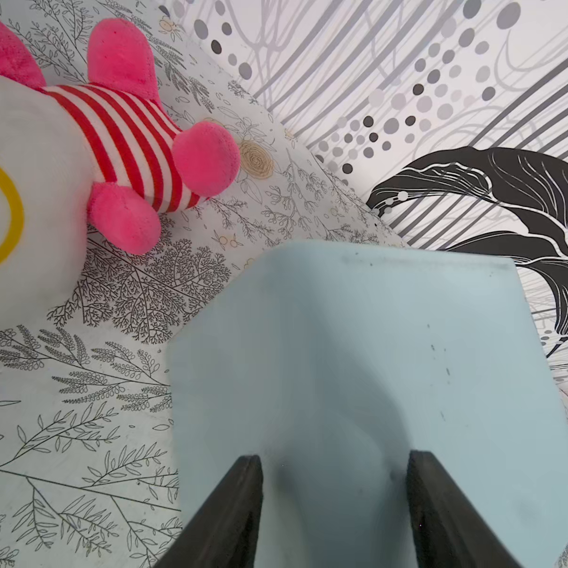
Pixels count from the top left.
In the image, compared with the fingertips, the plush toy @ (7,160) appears higher.
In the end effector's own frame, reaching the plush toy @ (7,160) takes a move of 134 mm to the left, 72 mm up and 78 mm forward.
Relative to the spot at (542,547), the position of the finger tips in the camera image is higher.
